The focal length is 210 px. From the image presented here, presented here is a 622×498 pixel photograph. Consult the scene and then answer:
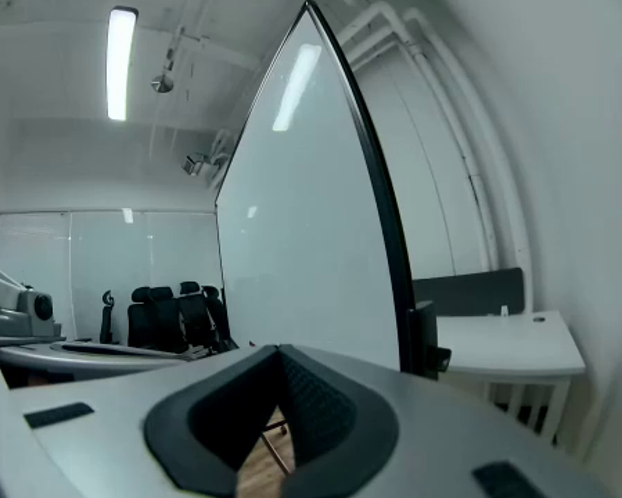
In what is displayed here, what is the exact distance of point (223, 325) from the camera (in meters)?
2.511

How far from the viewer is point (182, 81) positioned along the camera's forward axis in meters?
1.887

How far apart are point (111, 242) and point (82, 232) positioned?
0.472 meters

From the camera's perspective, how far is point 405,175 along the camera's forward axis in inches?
56.74

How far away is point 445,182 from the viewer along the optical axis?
1.245 meters

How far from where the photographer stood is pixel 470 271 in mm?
1168

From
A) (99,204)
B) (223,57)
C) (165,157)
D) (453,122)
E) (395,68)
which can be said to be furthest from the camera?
(165,157)

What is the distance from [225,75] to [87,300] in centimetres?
357.5

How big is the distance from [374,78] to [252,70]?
5.089ft

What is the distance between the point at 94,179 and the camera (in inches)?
80.09

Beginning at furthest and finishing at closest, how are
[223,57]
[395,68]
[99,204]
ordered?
[99,204] > [223,57] > [395,68]

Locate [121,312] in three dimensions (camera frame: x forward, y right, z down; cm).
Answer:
(215.2, -262.3, 93.0)

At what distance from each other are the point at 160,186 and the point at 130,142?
3.170 feet

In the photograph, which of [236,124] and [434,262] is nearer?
[434,262]

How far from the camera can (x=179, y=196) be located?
9.610 feet

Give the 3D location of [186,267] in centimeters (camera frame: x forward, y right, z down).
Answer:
(288.5, -192.5, 29.0)

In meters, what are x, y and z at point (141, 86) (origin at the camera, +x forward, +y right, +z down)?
(1.673, -2.013, -2.058)

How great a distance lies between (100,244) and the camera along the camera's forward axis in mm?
2067

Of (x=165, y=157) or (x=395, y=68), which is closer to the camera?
(x=395, y=68)

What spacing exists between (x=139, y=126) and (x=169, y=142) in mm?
585

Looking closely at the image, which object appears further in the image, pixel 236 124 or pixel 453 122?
pixel 236 124

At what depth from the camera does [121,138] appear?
2316 mm

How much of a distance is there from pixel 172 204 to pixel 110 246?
1.161 metres
